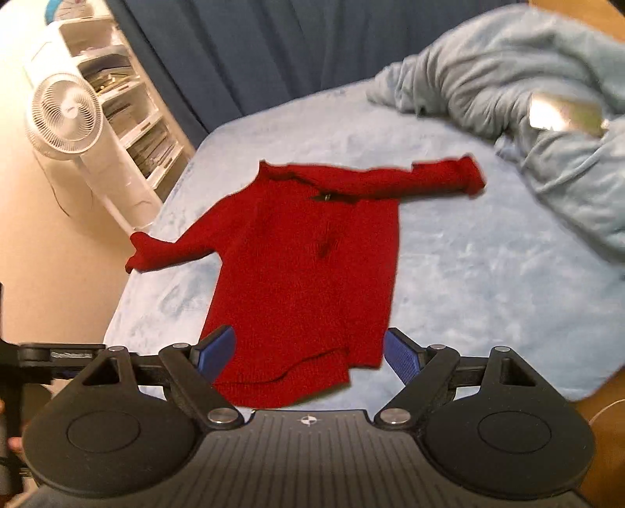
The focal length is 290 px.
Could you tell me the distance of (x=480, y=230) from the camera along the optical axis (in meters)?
0.443

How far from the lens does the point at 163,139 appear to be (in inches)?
52.00

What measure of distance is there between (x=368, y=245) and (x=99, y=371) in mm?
451

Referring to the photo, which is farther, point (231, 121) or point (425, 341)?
point (231, 121)

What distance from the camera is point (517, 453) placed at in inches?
1.47

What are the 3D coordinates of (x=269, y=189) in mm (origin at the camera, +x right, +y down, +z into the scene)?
(-101, -181, 703)

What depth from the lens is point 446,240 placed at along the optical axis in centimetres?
45.5

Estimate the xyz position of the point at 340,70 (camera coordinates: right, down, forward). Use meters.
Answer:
(0.144, -0.948, 1.214)

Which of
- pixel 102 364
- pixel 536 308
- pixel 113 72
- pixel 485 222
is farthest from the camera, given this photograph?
pixel 113 72

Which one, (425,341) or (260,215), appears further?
(260,215)

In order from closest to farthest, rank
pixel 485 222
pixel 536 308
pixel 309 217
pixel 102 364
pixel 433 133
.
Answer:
pixel 102 364
pixel 536 308
pixel 485 222
pixel 309 217
pixel 433 133

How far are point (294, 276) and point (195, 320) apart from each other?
0.693ft

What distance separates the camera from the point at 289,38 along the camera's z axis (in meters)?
1.106

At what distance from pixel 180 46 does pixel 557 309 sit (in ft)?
5.422

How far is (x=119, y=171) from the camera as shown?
3.375 feet

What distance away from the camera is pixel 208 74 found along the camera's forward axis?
3.848ft

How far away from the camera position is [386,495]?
3.6cm

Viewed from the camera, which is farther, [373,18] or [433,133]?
[373,18]

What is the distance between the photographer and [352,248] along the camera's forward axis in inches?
19.41

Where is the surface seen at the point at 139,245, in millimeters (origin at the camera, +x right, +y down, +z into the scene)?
(-441, -43, 663)

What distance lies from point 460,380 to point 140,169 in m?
1.412

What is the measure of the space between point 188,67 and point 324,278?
1.354 m

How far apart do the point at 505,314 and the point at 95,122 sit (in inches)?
50.10
